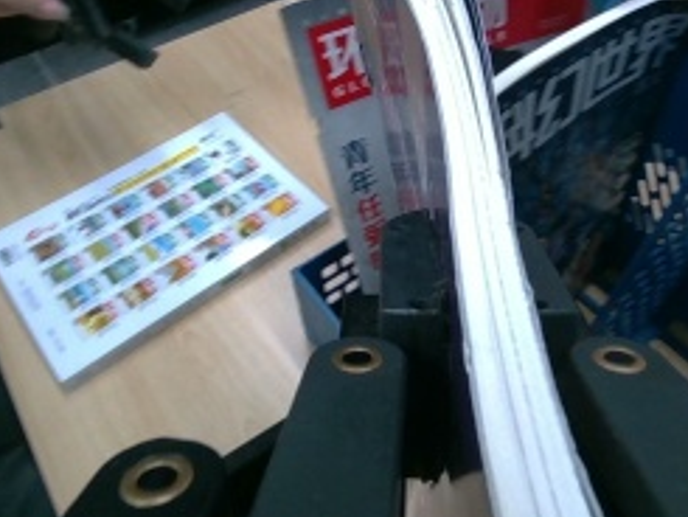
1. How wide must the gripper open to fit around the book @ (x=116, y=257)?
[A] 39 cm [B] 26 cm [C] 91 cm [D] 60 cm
[B]
